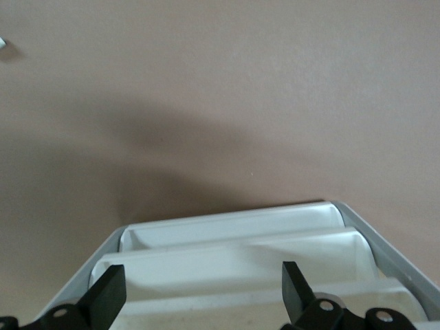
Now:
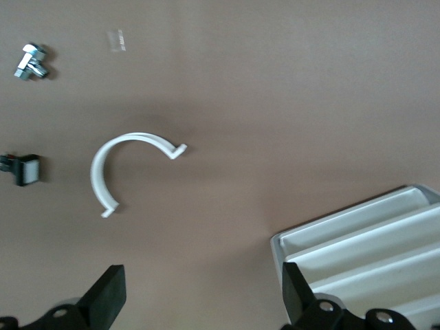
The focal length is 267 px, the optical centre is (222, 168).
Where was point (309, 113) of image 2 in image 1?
[204, 48]
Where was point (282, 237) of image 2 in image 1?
[129, 230]
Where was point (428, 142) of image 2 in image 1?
[366, 144]
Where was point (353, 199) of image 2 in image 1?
[247, 201]
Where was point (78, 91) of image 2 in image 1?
out of view
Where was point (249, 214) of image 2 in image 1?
[93, 183]
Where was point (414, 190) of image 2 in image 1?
[330, 206]
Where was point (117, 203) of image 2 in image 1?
out of view
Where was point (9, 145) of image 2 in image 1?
out of view
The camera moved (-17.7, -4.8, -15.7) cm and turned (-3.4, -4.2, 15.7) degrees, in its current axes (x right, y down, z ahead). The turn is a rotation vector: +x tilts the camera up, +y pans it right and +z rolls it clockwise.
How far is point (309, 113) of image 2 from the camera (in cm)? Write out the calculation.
Same point in image 1: (204, 48)
Lens distortion: small
With the camera's turn undone = (204, 48) rotated by (3.4, 4.2, -15.7) degrees = (188, 36)
Shift in x = 188 − 309 = -121 px
Pixels from centre = 188 − 222 = -34 px
Depth = (focal length × move right − pixels from centre × move ahead) ÷ shift = (267 × (-17.7) − (-34) × (-15.7)) ÷ (-121) = (-4725.9 − 533.8) ÷ (-121) = -5259.7 ÷ (-121) = 43.5 cm
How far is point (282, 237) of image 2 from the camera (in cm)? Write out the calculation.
Same point in image 1: (129, 230)
Lens distortion: small
With the camera's turn undone = (129, 230) rotated by (3.4, 4.2, -15.7) degrees = (169, 232)
Shift in x = 169 − 282 = -113 px
Pixels from centre = 169 − 222 = -53 px
Depth = (focal length × move right − pixels from centre × move ahead) ÷ shift = (267 × (-17.7) − (-53) × (-15.7)) ÷ (-113) = (-4725.9 − 832.1) ÷ (-113) = -5558 ÷ (-113) = 49.2 cm
